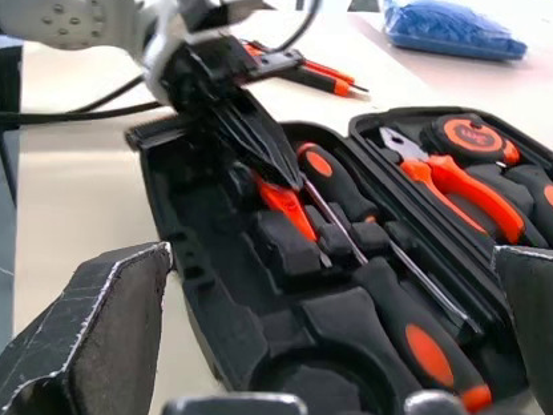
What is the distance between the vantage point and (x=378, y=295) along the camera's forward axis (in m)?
0.251

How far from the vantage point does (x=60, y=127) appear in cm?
39.6

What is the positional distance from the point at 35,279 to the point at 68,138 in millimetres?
143

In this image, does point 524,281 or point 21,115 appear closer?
point 524,281

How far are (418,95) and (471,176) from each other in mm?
207

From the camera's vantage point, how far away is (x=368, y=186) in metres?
0.333

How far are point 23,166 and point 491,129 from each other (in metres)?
0.338

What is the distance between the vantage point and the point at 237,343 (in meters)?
0.218

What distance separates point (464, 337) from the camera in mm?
244

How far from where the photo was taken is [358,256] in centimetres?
27.8

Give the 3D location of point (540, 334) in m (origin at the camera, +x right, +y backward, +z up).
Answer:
(0.044, -0.084, -0.021)

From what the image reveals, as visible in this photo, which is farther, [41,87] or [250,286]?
[41,87]

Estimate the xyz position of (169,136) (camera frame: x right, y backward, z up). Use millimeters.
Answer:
(-64, -325, 43)

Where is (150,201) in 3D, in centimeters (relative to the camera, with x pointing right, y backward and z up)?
(-7.0, -29.8, 0.3)

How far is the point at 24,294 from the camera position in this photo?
261mm

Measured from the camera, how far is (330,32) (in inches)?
26.92

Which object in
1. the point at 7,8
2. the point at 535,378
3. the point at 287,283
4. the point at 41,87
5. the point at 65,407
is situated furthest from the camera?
the point at 41,87

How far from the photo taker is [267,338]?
22.6 cm

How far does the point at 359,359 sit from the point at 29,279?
17.1cm

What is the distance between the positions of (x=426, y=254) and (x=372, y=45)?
0.436 meters

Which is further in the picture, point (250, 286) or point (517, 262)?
point (250, 286)

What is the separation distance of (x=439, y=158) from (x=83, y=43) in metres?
0.245

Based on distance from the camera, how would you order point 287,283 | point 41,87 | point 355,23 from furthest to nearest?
point 355,23 → point 41,87 → point 287,283
